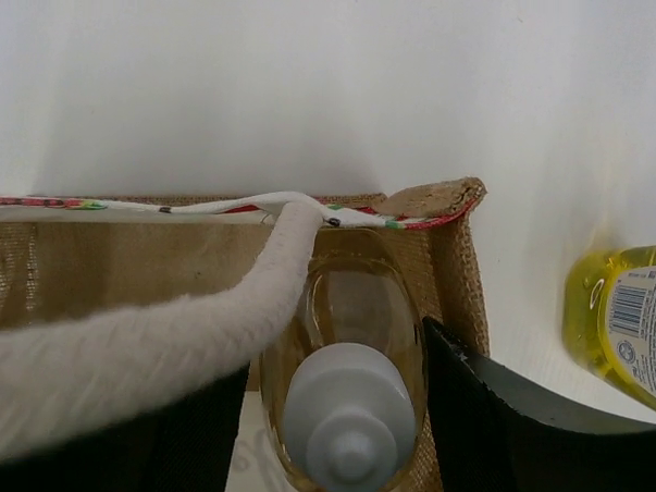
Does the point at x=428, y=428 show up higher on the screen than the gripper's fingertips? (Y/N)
N.
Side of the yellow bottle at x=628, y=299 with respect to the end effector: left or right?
Right!
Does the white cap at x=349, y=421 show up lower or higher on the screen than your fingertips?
In the 2D image, the white cap at x=349, y=421 appears lower than the fingertips.
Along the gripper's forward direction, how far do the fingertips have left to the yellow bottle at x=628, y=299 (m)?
0.057m in the pointing direction.
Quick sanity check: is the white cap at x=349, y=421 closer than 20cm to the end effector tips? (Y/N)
Y.
